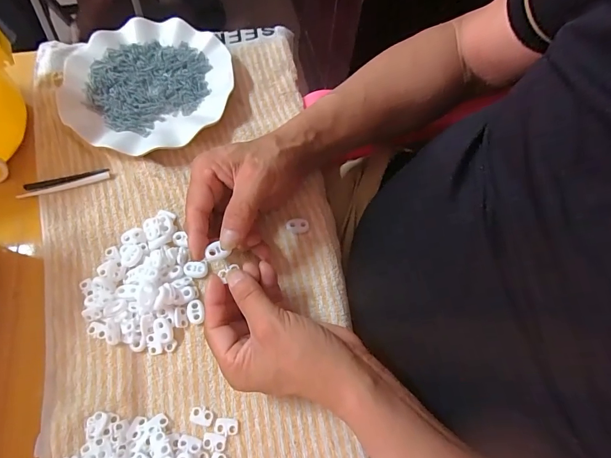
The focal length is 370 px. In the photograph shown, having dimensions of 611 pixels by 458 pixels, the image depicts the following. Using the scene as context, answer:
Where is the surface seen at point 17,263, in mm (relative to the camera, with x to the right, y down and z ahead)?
(-293, 35, 352)

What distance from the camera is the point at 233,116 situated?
40.6 centimetres

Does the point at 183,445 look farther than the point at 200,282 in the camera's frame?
No

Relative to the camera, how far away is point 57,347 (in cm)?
30.5

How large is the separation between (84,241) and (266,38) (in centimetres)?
32.5

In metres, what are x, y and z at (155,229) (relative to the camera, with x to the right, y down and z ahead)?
(-0.144, 0.001, 0.344)

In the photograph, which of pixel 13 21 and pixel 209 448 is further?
pixel 13 21

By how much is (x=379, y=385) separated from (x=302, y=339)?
0.061 m

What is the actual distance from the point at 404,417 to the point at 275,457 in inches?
4.46

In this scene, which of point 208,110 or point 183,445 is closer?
point 183,445

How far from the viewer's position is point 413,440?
237 mm

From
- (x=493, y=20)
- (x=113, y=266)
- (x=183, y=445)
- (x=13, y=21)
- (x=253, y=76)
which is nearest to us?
(x=183, y=445)

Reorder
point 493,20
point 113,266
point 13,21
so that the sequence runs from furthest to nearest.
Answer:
1. point 13,21
2. point 493,20
3. point 113,266

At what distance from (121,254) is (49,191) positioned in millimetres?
115

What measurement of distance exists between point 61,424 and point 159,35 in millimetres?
424

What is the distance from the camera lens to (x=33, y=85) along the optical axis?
0.424 m

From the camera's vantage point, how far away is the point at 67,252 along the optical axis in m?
0.340

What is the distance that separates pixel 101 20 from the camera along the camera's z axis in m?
1.169

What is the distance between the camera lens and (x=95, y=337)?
308mm

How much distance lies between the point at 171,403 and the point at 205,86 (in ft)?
1.097

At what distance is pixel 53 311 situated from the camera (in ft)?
1.043

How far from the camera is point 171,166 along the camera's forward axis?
1.275ft

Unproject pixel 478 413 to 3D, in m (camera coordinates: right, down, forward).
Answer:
(0.125, 0.136, 0.271)
